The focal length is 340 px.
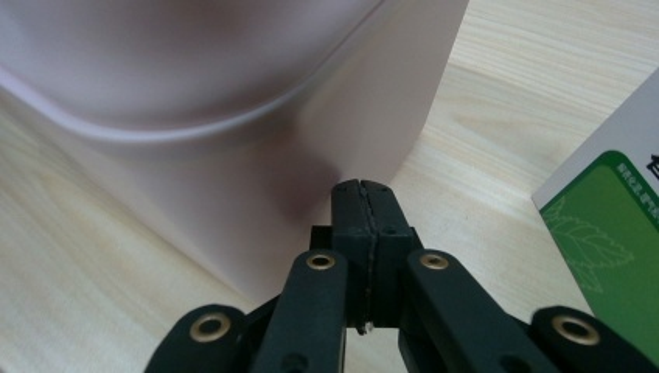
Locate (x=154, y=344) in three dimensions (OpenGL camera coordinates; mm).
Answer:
(-77, -70, -148)

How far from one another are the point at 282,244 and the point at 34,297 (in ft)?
0.444

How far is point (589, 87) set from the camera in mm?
237

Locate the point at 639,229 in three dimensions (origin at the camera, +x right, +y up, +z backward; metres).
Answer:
(0.118, -0.016, -0.127)

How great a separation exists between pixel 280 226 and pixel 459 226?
0.114m

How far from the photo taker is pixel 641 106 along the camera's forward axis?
122 millimetres

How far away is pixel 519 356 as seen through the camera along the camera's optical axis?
0.157 ft

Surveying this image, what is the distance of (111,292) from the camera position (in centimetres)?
16.0

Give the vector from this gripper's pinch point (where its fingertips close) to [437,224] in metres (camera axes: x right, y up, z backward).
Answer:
(0.049, -0.012, -0.067)

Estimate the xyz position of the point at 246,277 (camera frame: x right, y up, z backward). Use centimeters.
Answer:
(-3.1, -3.4, -12.8)

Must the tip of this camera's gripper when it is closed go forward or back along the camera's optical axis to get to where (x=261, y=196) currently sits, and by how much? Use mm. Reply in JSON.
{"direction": "back", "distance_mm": 24}

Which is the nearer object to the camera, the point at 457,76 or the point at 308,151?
the point at 308,151

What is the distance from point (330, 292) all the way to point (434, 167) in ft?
0.502

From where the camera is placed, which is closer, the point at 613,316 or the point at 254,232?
the point at 254,232

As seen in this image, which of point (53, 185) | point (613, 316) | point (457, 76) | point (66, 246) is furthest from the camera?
point (457, 76)

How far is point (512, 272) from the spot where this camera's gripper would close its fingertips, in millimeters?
103

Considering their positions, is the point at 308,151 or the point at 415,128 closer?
the point at 308,151

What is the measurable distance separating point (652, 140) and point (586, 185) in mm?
33

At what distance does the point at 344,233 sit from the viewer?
0.081 metres

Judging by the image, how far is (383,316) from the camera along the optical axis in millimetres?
82

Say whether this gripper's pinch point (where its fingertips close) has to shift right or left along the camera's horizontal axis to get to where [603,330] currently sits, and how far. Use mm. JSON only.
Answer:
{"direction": "right", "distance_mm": 37}

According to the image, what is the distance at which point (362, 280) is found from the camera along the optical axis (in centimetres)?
8.2

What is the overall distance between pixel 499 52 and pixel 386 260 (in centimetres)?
24.7

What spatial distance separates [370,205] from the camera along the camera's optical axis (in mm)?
96

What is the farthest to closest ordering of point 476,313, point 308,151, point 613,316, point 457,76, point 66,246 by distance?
1. point 457,76
2. point 66,246
3. point 613,316
4. point 308,151
5. point 476,313

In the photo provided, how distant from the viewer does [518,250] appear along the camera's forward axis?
0.562 feet

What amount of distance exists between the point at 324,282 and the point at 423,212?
128 millimetres
